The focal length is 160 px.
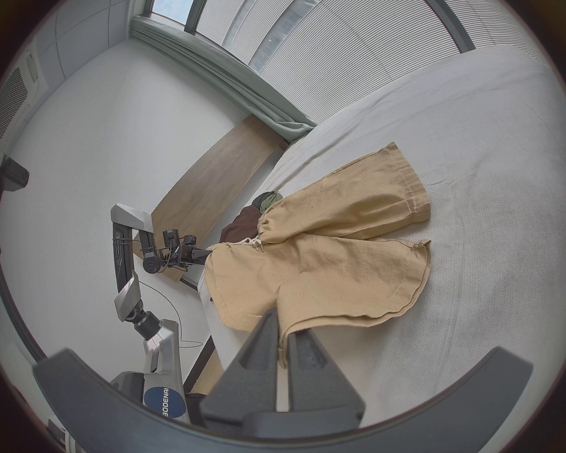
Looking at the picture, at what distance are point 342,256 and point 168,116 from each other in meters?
1.480

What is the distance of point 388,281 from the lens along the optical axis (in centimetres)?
14.4

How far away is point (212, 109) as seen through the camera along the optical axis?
1.070 meters

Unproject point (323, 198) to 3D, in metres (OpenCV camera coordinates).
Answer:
(0.092, -0.063, 0.346)

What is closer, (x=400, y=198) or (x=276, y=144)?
(x=400, y=198)

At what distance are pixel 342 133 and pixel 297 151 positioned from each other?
0.432m

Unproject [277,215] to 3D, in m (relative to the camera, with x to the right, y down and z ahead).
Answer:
(-0.017, -0.033, 0.468)

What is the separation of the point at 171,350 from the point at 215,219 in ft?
2.727

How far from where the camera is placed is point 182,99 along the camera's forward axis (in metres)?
0.927

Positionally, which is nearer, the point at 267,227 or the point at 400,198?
the point at 400,198

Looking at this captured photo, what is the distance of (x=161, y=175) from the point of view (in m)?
0.877

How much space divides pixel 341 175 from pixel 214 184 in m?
0.950

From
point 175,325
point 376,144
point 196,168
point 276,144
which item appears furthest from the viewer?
point 276,144

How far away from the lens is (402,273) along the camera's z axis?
0.138 metres

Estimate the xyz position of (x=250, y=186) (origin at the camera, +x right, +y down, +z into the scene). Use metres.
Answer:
(-0.256, -0.321, 1.211)

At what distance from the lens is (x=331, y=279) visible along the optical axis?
0.647 feet

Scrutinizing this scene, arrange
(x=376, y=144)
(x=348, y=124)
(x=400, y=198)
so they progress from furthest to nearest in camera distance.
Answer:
1. (x=348, y=124)
2. (x=376, y=144)
3. (x=400, y=198)

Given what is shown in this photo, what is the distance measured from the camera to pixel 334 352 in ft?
0.517

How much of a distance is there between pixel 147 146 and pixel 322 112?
1342 mm

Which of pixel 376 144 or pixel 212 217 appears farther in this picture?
pixel 212 217

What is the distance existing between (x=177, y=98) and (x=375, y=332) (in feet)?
5.606

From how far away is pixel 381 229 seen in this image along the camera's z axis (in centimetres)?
20.1

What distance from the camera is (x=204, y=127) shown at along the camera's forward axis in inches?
41.06
